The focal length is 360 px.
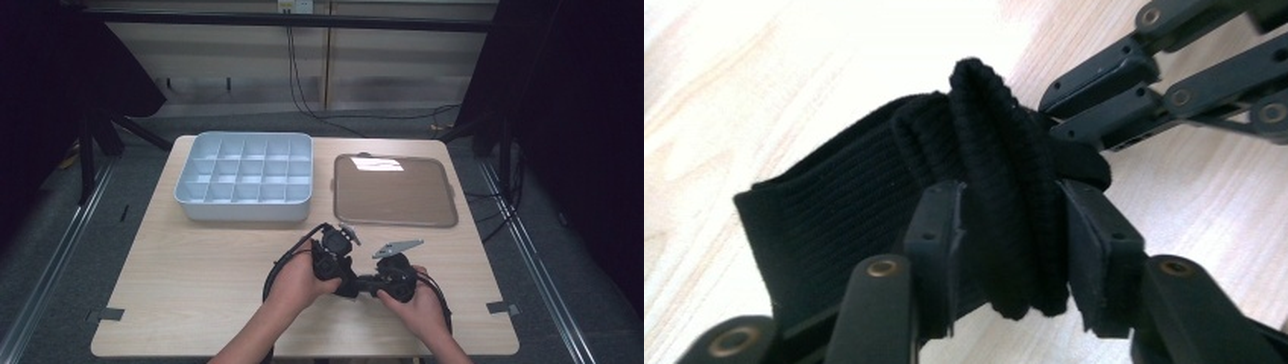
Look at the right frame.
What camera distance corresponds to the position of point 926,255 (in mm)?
70

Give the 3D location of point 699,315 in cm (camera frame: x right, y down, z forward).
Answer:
(-10.7, 5.4, 14.6)

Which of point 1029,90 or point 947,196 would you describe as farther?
point 1029,90

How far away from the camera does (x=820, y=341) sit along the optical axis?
6.3cm

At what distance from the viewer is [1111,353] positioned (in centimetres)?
15.2

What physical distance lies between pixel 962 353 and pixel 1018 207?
85mm

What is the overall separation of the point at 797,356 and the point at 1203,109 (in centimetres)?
11.7

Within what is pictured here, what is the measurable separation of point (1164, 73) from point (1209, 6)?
0.060m

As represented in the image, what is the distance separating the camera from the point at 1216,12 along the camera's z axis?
109mm

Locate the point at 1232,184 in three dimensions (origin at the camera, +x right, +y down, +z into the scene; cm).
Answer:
(12.1, 0.1, 15.9)

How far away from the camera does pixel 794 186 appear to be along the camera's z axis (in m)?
0.119

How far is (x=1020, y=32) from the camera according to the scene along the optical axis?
0.526ft

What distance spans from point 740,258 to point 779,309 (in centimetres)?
4.6

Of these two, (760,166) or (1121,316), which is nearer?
(1121,316)

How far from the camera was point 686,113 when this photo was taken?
15.1 centimetres

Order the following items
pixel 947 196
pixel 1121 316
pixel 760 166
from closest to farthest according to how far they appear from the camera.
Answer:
pixel 1121 316, pixel 947 196, pixel 760 166

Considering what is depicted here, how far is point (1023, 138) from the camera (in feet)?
0.320

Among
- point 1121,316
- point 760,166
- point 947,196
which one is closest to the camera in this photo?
point 1121,316

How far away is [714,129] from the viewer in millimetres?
151

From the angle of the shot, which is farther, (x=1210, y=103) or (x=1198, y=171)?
(x=1198, y=171)

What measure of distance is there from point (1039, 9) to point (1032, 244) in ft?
0.381

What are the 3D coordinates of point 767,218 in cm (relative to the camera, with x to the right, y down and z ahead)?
(-6.5, 1.2, 11.8)
